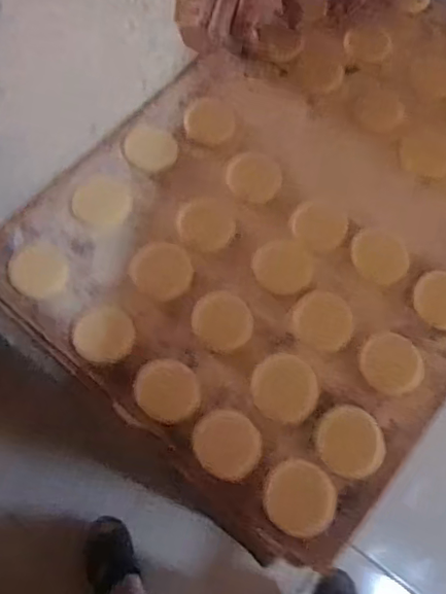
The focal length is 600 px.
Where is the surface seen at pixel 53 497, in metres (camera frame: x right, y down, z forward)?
(-0.372, 0.445, 1.386)

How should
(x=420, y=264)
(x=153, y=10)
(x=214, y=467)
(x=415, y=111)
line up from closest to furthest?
(x=214, y=467), (x=420, y=264), (x=415, y=111), (x=153, y=10)

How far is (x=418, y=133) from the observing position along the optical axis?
61.4cm

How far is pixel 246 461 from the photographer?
0.504 meters

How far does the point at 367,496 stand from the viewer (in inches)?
19.13

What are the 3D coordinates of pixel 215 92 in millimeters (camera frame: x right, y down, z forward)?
(-6, -224, 646)

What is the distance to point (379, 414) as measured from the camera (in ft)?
1.698

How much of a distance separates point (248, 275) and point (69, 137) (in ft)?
0.853

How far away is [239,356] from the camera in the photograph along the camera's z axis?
0.534m

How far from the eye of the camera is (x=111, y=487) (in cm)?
136.0

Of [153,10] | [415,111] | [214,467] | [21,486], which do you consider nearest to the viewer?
[214,467]

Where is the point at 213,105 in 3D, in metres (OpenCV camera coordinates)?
(-0.008, -0.206, 0.637)

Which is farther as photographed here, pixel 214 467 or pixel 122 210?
pixel 122 210

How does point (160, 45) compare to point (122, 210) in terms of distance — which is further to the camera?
point (160, 45)

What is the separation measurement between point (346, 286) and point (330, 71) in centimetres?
26.5

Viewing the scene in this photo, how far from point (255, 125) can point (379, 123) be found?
0.438 ft

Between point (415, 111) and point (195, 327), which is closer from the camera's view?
point (195, 327)

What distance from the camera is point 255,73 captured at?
0.653m

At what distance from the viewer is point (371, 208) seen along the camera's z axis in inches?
22.97

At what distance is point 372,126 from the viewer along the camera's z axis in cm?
62.1

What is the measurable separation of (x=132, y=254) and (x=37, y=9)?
0.352 meters

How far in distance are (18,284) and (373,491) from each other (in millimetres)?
363

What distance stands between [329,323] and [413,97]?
286 millimetres
